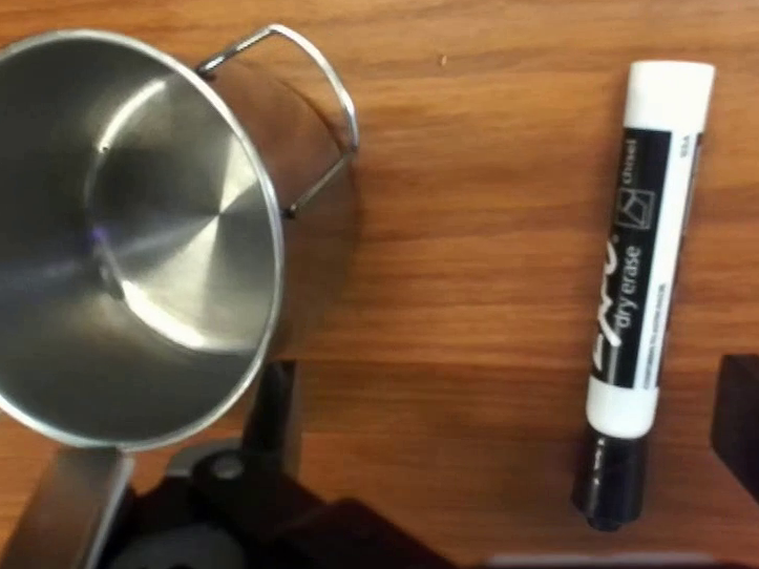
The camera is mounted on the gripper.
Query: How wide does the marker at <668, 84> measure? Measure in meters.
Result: 0.017 m.
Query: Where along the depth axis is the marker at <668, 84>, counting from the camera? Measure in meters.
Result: 0.182 m.
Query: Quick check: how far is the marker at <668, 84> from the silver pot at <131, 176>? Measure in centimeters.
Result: 15.9 cm.
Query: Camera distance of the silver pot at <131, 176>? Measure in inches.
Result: 9.6 in.
